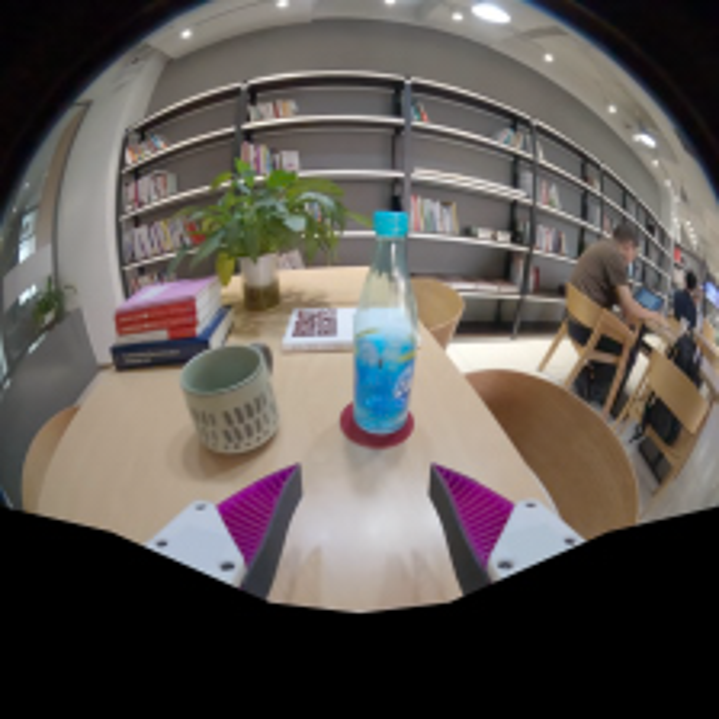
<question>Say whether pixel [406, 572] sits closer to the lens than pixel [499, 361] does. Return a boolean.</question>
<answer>true</answer>
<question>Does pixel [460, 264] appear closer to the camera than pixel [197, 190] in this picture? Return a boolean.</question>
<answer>false</answer>
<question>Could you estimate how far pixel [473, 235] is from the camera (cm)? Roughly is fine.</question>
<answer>about 188 cm</answer>
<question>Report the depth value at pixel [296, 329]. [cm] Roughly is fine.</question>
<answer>about 51 cm</answer>
